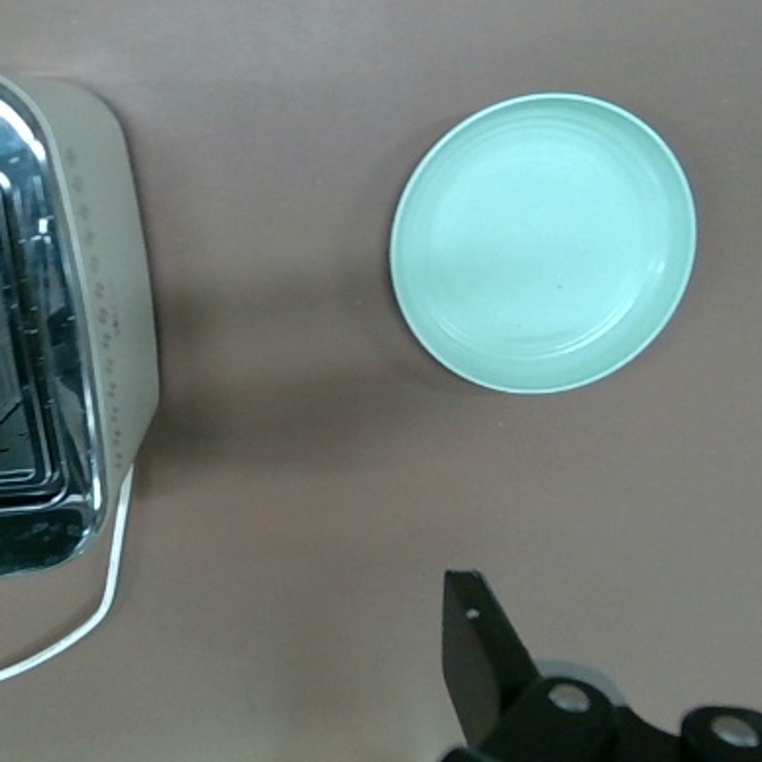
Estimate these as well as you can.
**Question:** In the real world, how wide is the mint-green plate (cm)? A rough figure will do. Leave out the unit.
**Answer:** 20

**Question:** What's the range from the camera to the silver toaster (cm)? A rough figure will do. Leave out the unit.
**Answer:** 38

